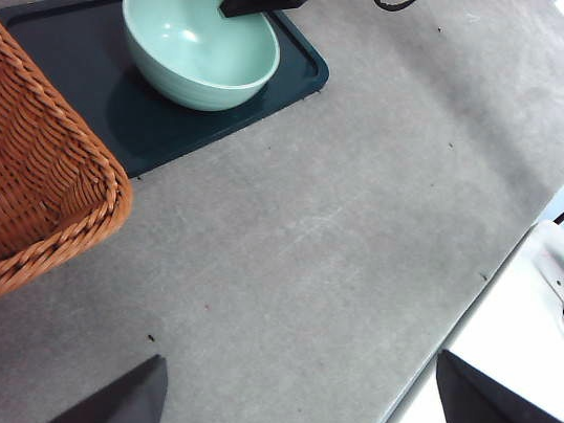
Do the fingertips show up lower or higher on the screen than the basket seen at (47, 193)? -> In the photo, the fingertips appear lower than the basket seen at (47, 193).
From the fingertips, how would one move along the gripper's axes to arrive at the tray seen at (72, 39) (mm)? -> Should be 185 millimeters left, 97 millimeters up and 312 millimeters forward.
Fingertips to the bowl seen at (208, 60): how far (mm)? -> roughly 378 millimeters
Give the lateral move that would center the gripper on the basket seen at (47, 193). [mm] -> My estimate is 165 millimeters left.
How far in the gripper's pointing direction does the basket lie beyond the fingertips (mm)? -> It's 195 millimeters.
